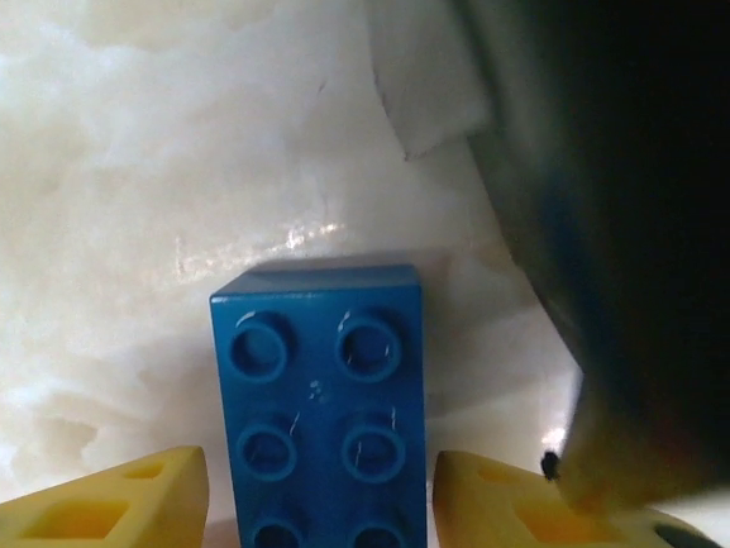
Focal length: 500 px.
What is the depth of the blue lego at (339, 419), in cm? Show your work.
Real span ≈ 3.1 cm
Opposite edges: (225, 422), (422, 417)
Apparent span = sqrt((422 - 225)^2 + (422 - 417)^2) = 197 px
Distance = focal length * real span / apparent span = 500 * 3.1 / 197 = 7.9 cm
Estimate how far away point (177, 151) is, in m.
0.09
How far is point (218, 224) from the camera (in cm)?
9.2
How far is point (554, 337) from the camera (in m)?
0.09
